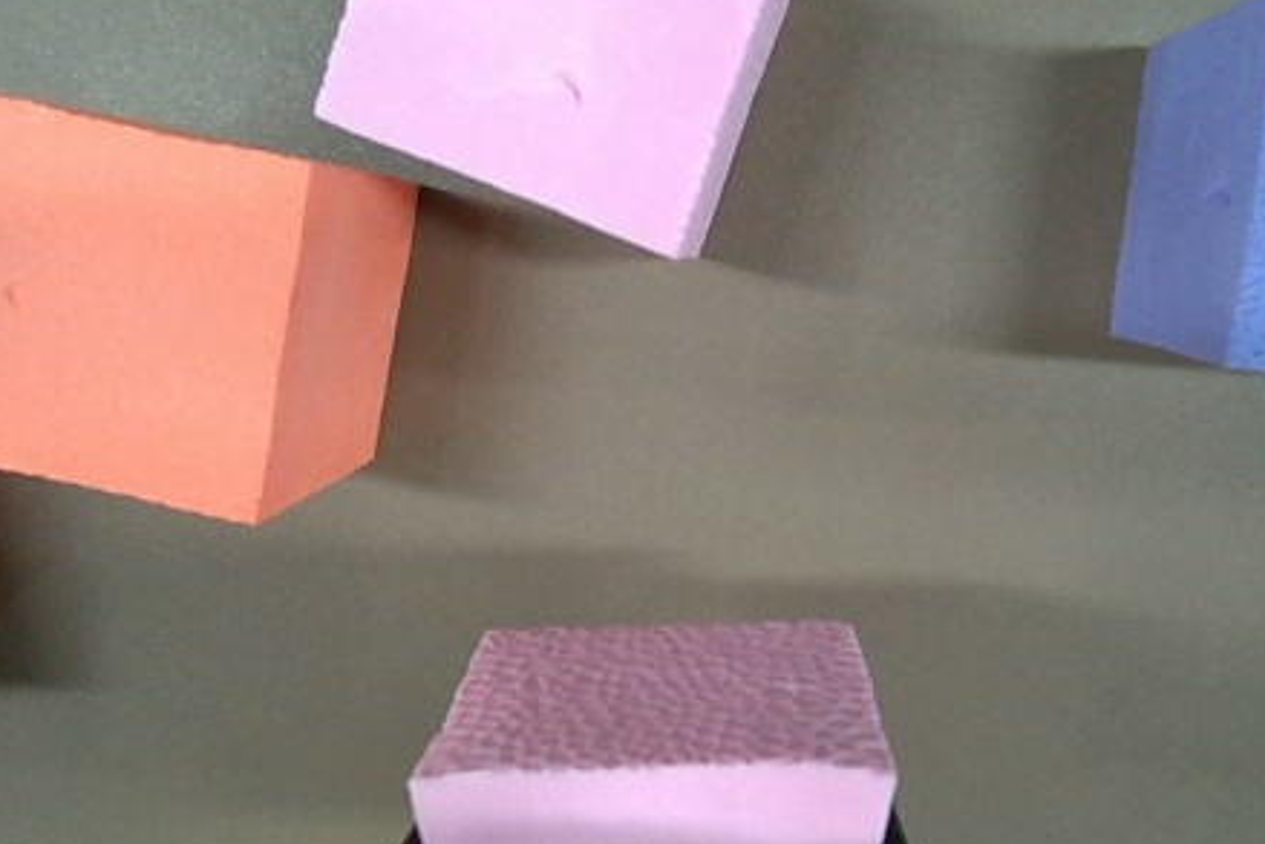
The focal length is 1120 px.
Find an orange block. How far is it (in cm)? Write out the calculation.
Position in the image: (162, 309)
Edges: (116, 490), (189, 140)
Size in the image = √((189 - 116)² + (490 - 140)²) = 358 px
Real size ≈ 6.0 cm
Depth = focal length · real size / size in the image = 1120 · 6.0 / 358 = 18.8 cm
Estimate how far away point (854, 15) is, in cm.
22.9
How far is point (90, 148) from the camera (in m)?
0.178
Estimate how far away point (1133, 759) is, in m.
0.258
